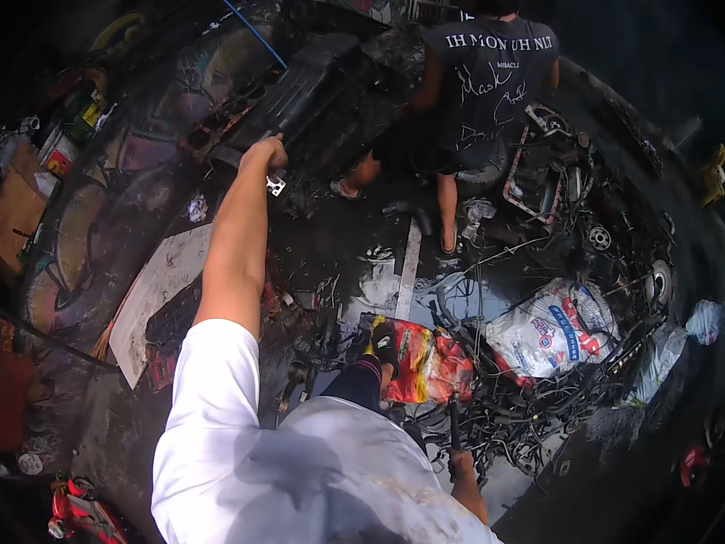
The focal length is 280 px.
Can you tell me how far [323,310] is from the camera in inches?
62.92

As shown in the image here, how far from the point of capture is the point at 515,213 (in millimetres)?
1518

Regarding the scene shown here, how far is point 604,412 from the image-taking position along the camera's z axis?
1199 millimetres

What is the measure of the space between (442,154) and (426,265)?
2.769 feet

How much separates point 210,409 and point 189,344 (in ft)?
0.257

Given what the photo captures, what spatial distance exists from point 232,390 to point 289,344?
144.6cm

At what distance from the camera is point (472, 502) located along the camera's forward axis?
0.390 meters

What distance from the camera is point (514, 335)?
1.193 metres

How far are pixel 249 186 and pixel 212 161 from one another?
53.45 inches

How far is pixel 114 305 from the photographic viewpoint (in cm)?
182.5

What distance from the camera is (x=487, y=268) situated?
1.634 metres

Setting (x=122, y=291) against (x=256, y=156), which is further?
(x=122, y=291)

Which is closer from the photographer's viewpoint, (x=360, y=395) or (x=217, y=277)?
(x=217, y=277)

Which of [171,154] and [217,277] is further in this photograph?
[171,154]

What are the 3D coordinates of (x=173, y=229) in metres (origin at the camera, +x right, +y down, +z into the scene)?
(-1.604, -0.370, 1.950)

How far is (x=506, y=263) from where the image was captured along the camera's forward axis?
5.232 ft

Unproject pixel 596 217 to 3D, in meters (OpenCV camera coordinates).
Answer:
(1.784, -0.433, 1.533)

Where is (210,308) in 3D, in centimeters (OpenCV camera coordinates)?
(-15.6, 3.6, 25.2)

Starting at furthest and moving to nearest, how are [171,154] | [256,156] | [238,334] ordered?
1. [171,154]
2. [256,156]
3. [238,334]

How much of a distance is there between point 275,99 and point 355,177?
0.677 meters

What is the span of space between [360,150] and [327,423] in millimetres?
2001

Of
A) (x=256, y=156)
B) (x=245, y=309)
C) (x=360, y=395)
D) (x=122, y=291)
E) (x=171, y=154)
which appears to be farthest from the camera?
(x=122, y=291)

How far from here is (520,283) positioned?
160.1 cm
